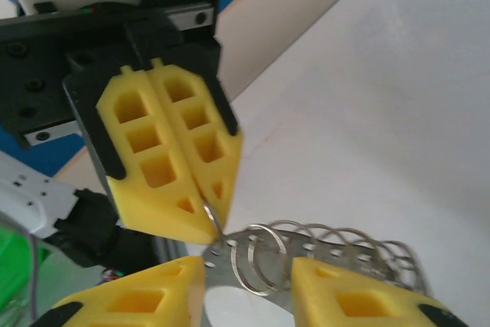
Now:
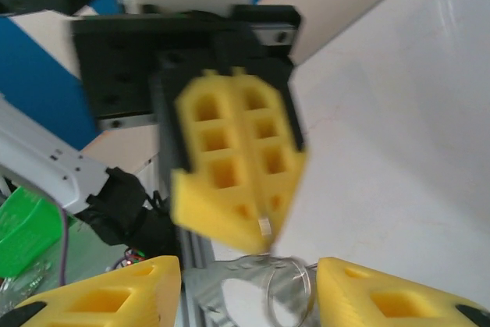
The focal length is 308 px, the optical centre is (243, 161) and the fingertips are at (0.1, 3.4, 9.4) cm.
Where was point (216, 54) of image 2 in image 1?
[132, 47]
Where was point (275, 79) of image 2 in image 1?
[196, 65]
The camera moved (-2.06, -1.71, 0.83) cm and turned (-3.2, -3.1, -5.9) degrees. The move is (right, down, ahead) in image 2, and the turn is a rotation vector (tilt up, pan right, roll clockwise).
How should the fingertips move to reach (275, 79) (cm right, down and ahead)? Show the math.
Match in image 1: (196, 65)
Lens distortion: small
Without the rotation = (196, 65) rotated by (3.2, 3.1, 5.9) degrees = (223, 43)
Disparity in x = 223 - 275 = -52 px
Pixels from centre = 223 - 243 = -20 px
Depth = (focal length × move right - pixels from centre × move ahead) / disparity = (308 × (-2.06) - (-20) × 0.83) / (-52) = (-634.48 - (-16.6)) / (-52) = -617.88 / (-52) = 11.9 cm
Right of the camera = (x - centre x) × depth / focal length = (275 - 243) × 11.9 / 308 = 1.2 cm
Down from the camera = (y - centre y) × depth / focal length = (79 - 161) × 11.9 / 308 = -3.2 cm
Offset = (right, down, depth) - fingertips = (1.2, -3.2, 11.9) - (0.1, 3.4, 9.4) = (1.1, -6.6, 2.5) cm
Between the fingers? no
